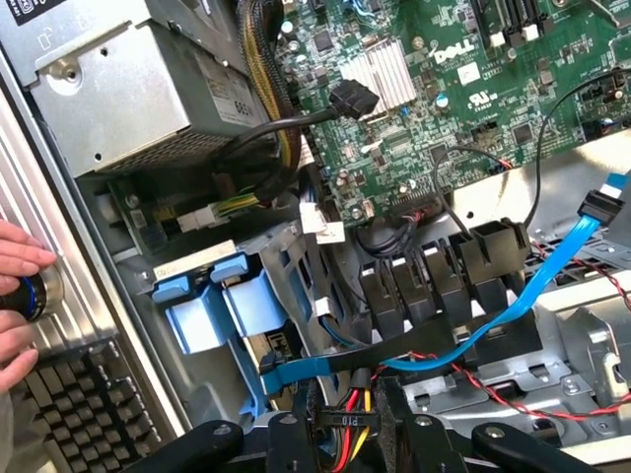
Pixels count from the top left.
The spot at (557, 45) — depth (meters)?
The spot at (557, 45) sits about 0.263 m away.
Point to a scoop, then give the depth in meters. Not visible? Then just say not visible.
not visible
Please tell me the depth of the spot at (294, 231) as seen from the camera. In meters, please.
It's roughly 0.241 m from the lens.
